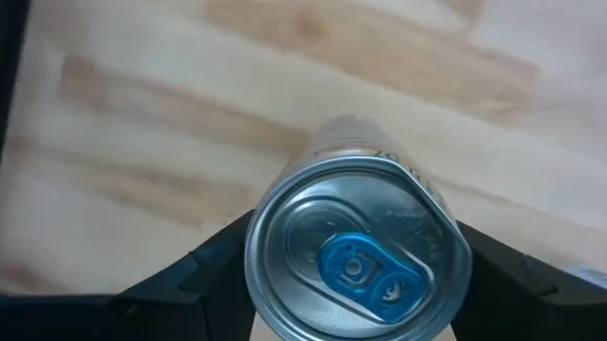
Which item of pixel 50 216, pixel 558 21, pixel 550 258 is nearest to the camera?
pixel 558 21

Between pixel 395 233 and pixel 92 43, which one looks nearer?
pixel 395 233

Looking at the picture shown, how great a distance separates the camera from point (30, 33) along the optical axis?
0.237 m

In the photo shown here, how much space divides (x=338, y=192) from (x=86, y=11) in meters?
0.243

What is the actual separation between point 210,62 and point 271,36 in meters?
0.045

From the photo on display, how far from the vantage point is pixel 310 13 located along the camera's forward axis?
21.8 cm

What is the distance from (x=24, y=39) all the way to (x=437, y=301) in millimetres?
299

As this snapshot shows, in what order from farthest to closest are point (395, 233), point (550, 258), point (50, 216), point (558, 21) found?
1. point (50, 216)
2. point (550, 258)
3. point (558, 21)
4. point (395, 233)

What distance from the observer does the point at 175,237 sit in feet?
0.828

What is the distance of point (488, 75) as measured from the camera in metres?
0.214

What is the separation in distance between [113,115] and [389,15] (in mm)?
199

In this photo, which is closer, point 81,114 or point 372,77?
point 372,77

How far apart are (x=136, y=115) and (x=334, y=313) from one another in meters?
0.212

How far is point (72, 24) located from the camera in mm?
234

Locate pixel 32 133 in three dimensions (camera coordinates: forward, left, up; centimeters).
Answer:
(24.9, 19.5, 2.7)

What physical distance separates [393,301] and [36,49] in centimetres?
28.3

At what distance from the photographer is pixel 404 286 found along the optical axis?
0.081 meters

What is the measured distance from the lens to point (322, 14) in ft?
0.713

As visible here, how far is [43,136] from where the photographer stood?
24.9 cm

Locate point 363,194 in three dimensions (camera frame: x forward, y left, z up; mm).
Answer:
(81, -14, -6)

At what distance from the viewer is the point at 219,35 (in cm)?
22.6

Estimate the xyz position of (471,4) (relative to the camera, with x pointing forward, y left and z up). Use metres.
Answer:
(0.208, -0.105, 0.104)

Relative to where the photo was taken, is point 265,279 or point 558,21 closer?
point 265,279
